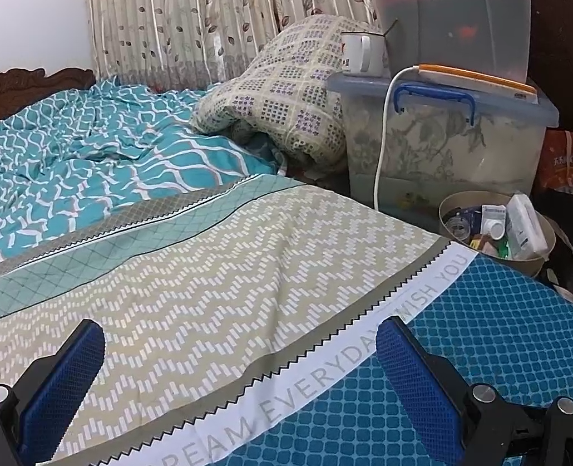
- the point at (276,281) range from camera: 15 in.
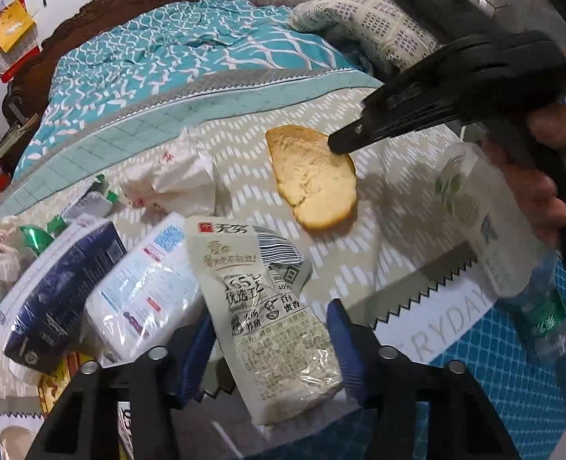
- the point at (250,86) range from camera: 13 in.
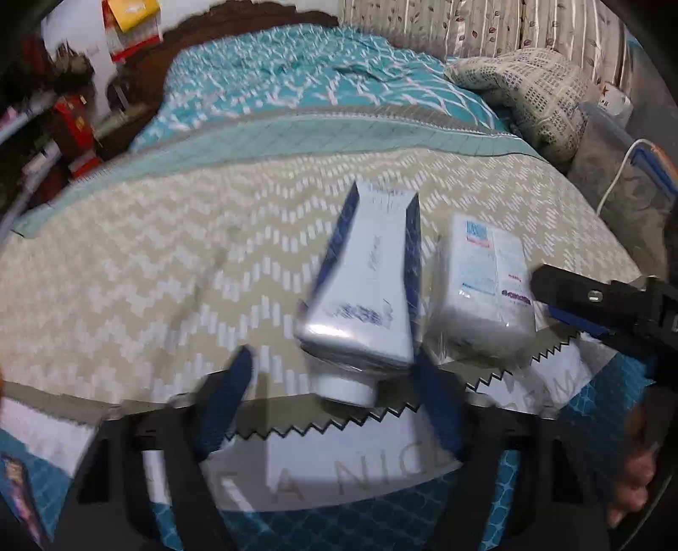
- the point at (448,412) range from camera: 3 in.
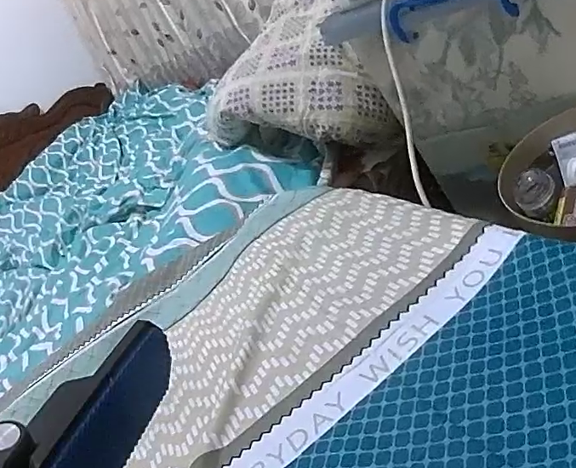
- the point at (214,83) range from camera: 75 in.
